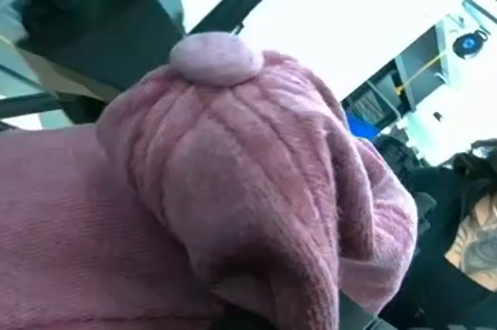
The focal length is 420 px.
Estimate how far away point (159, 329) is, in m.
0.091
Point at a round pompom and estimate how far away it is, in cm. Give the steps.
Location: (216, 61)
Endpoints: (169, 59), (262, 59)
Apparent span = 262 - 169 = 93 px
True span: about 2.0 cm
Depth = focal length * true span / apparent span = 420 * 2.0 / 93 = 9.0 cm
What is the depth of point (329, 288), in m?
0.072
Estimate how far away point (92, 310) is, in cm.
9.0
